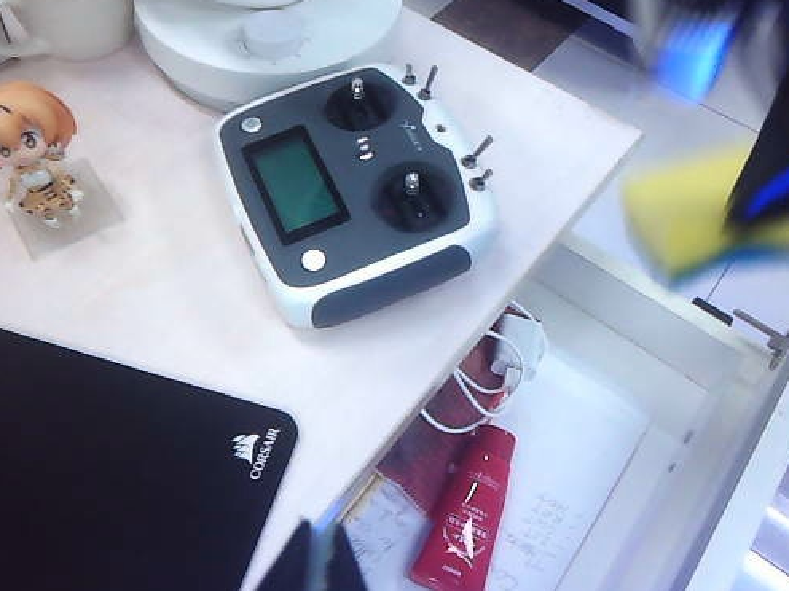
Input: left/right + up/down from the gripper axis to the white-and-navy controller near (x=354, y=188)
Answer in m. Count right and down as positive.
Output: [-0.017, 0.104]
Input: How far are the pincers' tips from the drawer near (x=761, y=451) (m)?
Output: 0.423
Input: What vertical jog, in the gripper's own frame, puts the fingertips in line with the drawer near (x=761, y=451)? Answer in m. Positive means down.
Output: 0.242
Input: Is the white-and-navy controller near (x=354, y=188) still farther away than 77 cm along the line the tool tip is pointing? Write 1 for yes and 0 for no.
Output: 0
